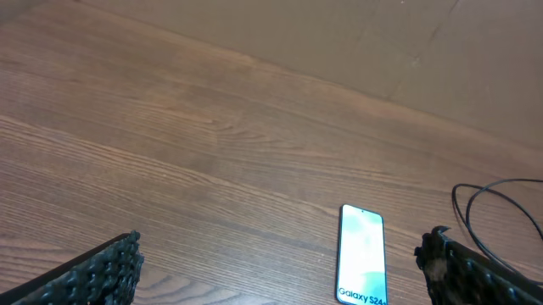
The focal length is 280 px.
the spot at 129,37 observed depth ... 624 mm
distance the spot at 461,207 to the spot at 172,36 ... 745 mm
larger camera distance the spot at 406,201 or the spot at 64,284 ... The spot at 406,201
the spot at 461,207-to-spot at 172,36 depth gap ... 122 mm
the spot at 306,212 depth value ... 452 mm
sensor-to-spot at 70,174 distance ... 397 mm
